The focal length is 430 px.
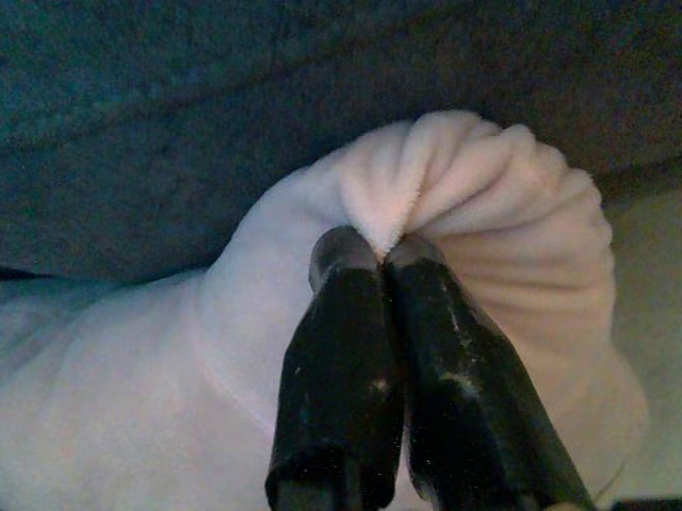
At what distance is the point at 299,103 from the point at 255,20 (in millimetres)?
26

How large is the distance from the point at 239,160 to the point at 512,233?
0.260 ft

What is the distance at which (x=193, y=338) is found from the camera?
0.428 ft

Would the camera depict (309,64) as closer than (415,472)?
No

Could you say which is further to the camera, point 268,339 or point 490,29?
point 268,339

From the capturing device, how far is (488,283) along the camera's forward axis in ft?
0.37

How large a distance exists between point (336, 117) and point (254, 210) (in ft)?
0.11

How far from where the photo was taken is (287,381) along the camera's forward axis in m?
0.06

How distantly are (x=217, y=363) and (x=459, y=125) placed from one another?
0.09 metres

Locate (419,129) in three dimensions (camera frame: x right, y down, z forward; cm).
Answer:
(1.9, -2.7, 9.8)

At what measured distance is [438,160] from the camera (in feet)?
0.32

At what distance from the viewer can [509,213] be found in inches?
4.06

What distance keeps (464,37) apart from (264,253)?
7.2 centimetres

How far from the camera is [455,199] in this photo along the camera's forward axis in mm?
97

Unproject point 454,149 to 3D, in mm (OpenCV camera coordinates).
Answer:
(26, -22, 97)

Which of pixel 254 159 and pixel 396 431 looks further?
pixel 254 159

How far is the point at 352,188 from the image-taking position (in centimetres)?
10.0

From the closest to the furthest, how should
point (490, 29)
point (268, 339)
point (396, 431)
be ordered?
1. point (396, 431)
2. point (490, 29)
3. point (268, 339)

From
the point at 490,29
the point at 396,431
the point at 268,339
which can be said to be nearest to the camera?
the point at 396,431

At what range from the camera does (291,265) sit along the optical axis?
0.11 m

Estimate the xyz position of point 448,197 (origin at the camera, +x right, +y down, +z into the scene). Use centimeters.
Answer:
(2.5, -1.1, 9.6)

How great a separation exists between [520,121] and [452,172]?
0.03 metres

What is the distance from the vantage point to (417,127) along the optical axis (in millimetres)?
99
